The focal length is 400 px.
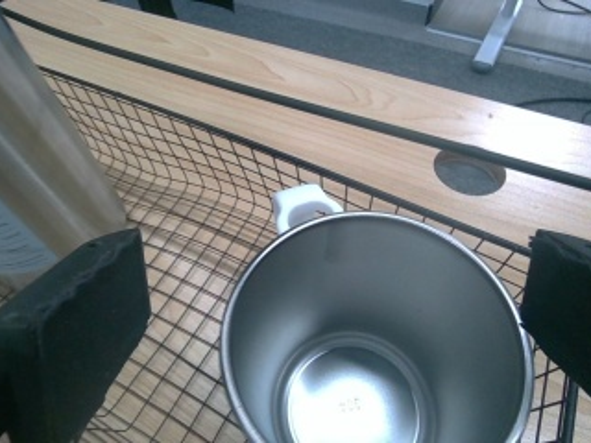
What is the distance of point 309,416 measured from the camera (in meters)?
0.187

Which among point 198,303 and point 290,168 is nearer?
point 198,303

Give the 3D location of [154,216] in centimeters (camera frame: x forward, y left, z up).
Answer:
(27.2, 9.5, 0.3)

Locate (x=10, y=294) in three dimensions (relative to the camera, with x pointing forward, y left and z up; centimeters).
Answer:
(24.1, 17.2, -4.4)

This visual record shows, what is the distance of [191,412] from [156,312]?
0.197 feet

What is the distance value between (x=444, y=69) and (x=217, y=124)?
131.9 cm

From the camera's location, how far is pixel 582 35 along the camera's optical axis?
1494mm

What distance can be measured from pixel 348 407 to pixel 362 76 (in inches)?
10.96

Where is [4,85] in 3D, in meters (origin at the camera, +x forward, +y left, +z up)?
(0.162, 0.118, 0.055)

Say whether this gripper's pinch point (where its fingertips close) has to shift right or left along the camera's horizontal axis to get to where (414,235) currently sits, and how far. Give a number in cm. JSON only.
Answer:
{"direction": "right", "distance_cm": 3.3}

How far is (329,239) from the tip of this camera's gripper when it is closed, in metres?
0.037

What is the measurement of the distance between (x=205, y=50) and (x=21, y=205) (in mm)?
264

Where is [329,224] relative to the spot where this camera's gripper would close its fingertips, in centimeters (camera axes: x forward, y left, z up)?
(3.1, -0.3, 0.5)

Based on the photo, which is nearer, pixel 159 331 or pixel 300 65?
pixel 159 331

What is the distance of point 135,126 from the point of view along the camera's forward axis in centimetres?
32.7

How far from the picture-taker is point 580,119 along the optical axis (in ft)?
4.071

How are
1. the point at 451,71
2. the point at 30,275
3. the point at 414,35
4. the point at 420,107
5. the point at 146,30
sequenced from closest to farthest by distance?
the point at 30,275
the point at 420,107
the point at 146,30
the point at 451,71
the point at 414,35

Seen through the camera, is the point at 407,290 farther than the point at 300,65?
No

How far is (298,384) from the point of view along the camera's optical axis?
19.4cm

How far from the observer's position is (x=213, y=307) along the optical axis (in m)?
0.231

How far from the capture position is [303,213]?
16.3cm

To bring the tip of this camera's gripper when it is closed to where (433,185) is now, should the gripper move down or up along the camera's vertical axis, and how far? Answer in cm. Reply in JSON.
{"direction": "up", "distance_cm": 3.2}

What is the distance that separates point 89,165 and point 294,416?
0.171 metres

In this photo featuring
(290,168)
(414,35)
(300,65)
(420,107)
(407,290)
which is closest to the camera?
(407,290)

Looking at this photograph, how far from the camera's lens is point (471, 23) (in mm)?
1574

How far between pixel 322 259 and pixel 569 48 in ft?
5.764

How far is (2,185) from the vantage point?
0.174 m
